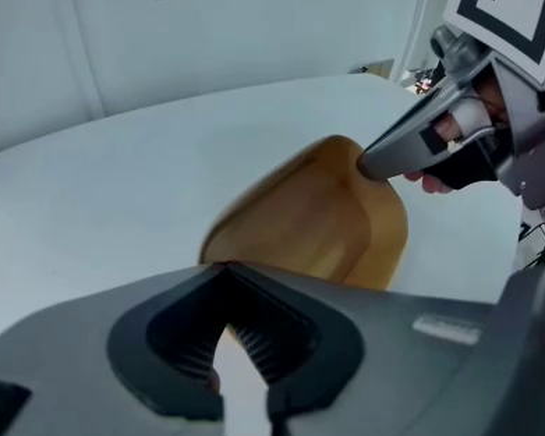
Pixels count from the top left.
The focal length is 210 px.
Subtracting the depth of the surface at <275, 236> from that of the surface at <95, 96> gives 114 millimeters.
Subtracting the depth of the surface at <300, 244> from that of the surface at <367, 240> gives 31 millimeters.
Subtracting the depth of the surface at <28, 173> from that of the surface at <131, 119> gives 114 millimeters.
